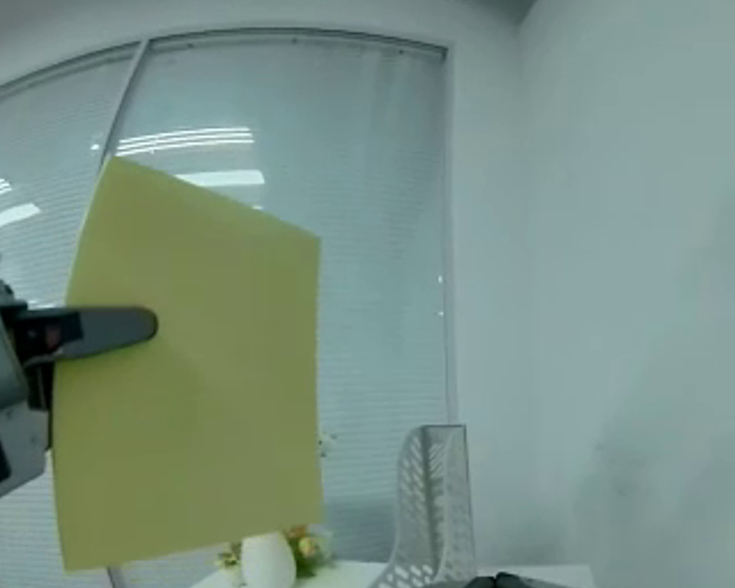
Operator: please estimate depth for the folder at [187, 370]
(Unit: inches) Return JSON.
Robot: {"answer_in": 11.0}
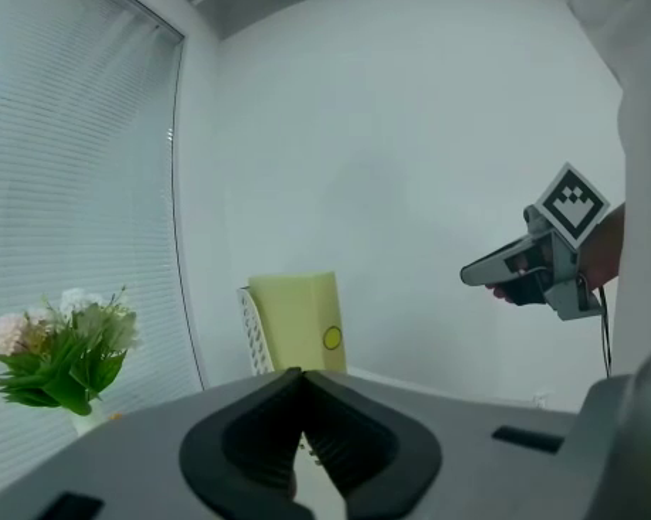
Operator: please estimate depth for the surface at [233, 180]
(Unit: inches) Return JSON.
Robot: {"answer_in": 38.5}
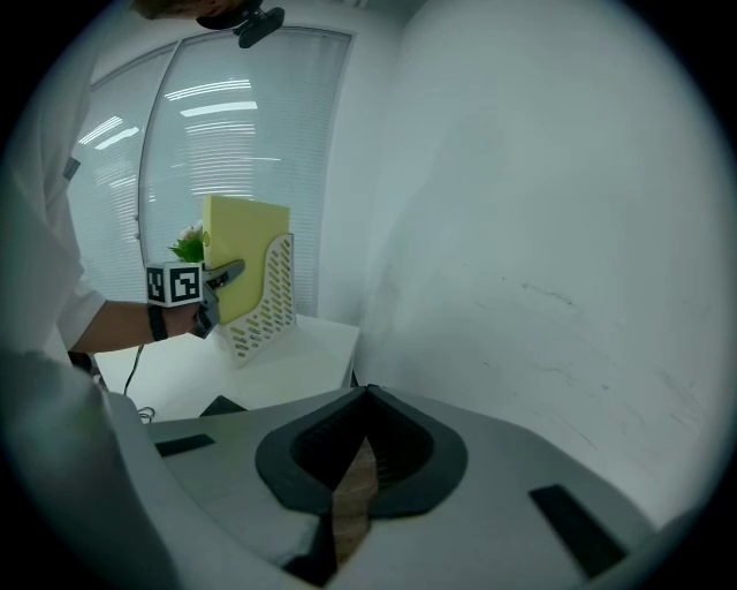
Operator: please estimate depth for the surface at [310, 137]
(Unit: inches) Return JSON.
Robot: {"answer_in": 28.3}
